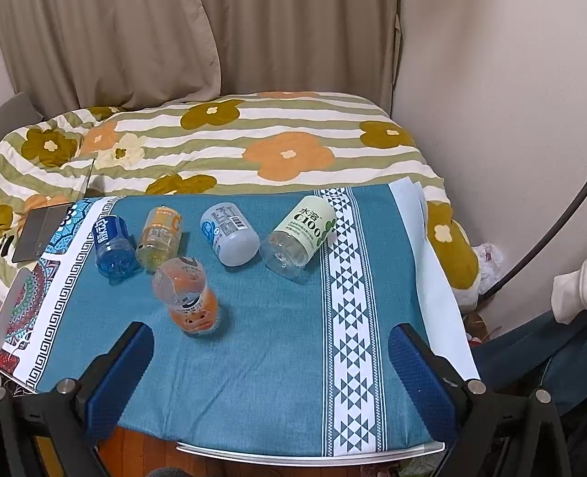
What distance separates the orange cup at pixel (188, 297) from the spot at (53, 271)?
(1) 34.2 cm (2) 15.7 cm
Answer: (1)
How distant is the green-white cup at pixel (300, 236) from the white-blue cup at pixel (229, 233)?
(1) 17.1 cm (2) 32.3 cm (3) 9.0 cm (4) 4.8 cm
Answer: (3)
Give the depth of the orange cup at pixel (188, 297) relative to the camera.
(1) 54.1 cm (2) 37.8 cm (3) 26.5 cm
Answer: (3)
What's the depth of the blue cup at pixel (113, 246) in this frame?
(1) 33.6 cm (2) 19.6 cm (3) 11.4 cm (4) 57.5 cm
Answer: (1)
